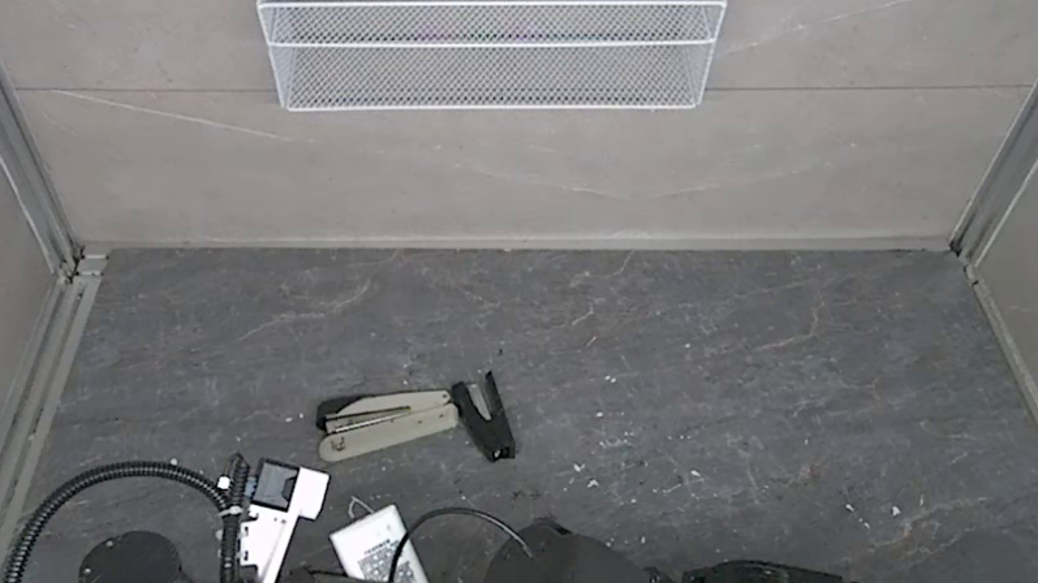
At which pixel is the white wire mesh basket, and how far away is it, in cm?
(621, 31), 89.9 cm
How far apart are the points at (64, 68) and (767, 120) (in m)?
0.813
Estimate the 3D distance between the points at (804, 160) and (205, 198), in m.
0.748
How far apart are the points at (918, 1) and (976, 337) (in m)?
0.409
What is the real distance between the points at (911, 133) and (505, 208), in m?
0.496
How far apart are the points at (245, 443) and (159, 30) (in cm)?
45.7
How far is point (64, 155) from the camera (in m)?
1.154
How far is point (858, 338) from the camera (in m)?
1.144
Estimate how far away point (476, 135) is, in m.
1.138
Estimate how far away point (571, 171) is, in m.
1.175
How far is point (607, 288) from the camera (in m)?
1.192
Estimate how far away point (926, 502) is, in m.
0.998
